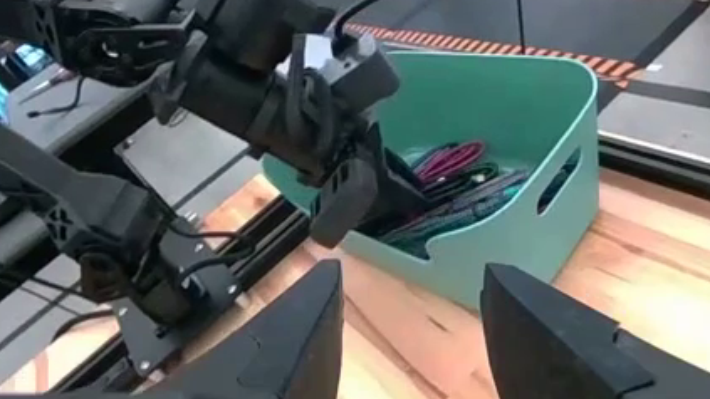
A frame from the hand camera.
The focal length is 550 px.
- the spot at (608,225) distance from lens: 42.7 centimetres
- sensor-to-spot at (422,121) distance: 57.3 centimetres
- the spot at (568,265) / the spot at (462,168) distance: 15.0 centimetres
